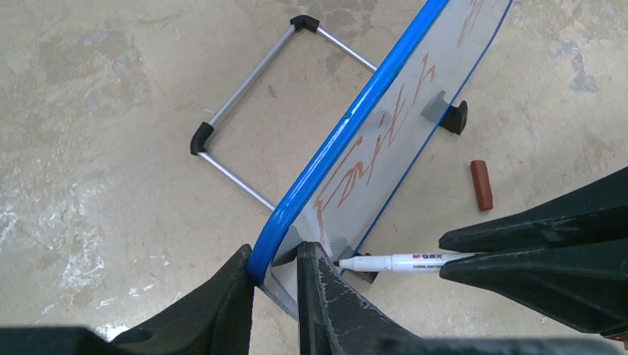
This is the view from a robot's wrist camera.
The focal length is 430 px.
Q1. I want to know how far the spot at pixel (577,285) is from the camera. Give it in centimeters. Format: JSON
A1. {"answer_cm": 18.8}

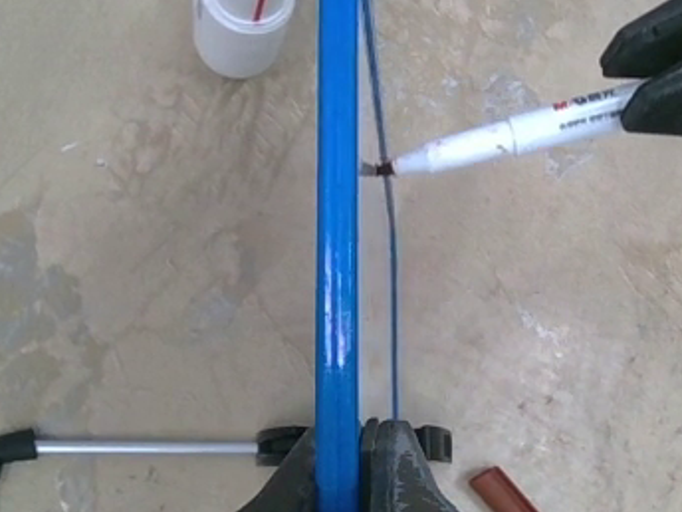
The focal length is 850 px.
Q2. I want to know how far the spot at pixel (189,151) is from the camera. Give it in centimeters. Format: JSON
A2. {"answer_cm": 34.4}

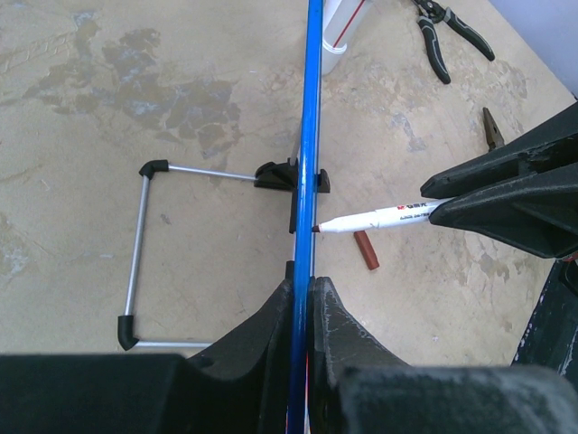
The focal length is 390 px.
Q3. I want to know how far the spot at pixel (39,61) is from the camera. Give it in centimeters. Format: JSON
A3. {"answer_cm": 35.3}

